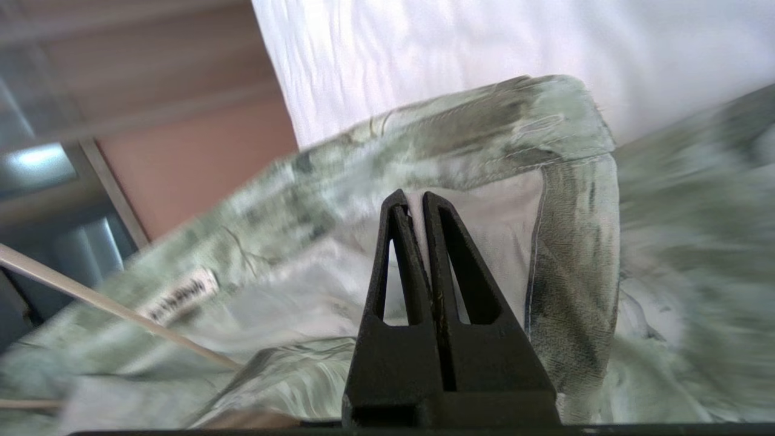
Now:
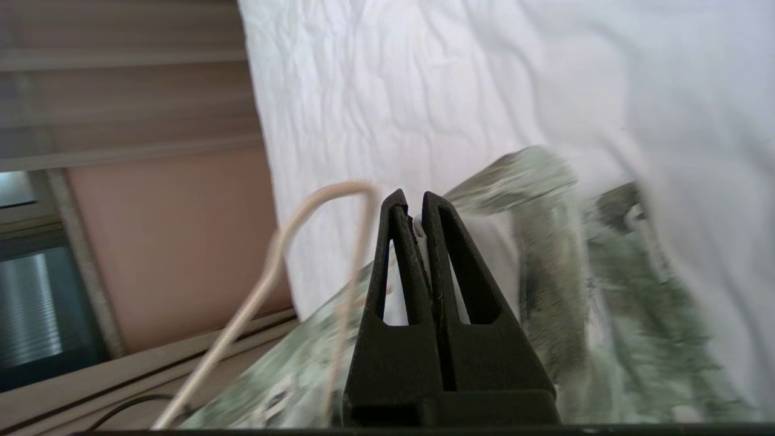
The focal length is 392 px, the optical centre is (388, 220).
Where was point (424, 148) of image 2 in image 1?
[455, 65]
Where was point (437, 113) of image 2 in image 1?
[469, 15]
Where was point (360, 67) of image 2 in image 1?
out of view
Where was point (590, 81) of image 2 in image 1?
out of view
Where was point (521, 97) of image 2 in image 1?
out of view
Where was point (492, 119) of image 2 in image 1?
[548, 8]
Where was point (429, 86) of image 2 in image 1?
out of view
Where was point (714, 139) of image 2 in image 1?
out of view
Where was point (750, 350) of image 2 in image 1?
out of view
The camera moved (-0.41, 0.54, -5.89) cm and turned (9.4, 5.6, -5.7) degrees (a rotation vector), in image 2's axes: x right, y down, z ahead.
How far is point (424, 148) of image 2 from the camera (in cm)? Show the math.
Same point in image 1: (455, 65)
Lens distortion: small
With the camera's turn undone = (455, 65) rotated by (-9.4, -5.6, 5.7) degrees = (425, 142)
Disparity in y = 142 - 148 = -6 px, too small to triangulate
Depth by eye ≈ 35.8 cm
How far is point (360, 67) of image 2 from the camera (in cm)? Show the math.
Same point in image 1: out of view, so can't triangulate
Depth by eye ≈ 43.6 cm
